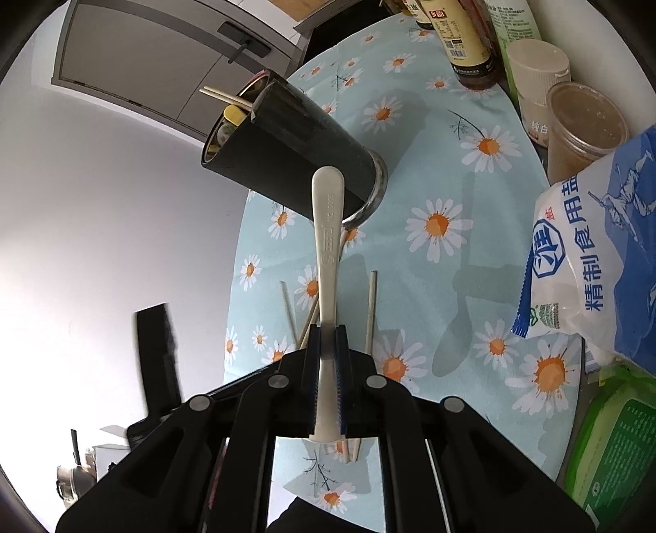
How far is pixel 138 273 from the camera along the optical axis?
3.678 feet

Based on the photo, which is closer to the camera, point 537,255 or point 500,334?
point 537,255

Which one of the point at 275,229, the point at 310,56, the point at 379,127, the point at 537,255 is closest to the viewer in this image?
the point at 537,255

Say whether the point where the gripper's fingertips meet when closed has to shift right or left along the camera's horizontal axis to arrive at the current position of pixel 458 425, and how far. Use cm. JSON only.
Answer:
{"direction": "right", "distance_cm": 3.8}

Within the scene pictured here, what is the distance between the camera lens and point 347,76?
36.7 cm

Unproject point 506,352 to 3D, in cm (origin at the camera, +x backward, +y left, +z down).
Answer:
(-14.5, -13.6, 6.0)

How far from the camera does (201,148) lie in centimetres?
144.7

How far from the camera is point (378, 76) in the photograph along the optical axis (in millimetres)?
310

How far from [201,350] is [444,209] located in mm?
1552

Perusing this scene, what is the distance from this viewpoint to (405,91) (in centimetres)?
26.7

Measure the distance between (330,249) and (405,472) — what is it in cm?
9.9

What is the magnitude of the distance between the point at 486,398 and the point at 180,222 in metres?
1.622

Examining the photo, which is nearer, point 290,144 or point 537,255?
point 537,255

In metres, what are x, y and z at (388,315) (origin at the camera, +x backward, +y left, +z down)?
(-0.223, -0.057, 0.039)

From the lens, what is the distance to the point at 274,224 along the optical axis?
382 mm

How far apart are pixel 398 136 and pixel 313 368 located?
0.912 ft

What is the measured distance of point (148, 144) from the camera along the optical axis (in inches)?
45.23

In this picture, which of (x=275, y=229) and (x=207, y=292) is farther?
(x=207, y=292)

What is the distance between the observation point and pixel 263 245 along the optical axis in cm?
38.8

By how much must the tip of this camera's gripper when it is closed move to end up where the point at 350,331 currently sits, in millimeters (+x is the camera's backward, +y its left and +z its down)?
(-117, -24, 22)

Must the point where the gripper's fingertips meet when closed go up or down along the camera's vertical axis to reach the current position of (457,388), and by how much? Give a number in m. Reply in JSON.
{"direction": "down", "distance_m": 0.055}

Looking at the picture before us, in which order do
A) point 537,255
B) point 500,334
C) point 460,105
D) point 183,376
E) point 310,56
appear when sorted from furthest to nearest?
1. point 183,376
2. point 310,56
3. point 460,105
4. point 500,334
5. point 537,255

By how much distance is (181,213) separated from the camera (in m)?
1.352

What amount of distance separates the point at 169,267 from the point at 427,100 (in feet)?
4.867

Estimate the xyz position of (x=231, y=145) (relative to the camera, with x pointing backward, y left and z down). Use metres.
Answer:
(-0.162, 0.070, -0.094)

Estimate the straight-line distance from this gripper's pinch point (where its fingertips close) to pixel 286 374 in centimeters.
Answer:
4.8

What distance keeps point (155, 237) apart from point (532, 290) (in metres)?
1.586
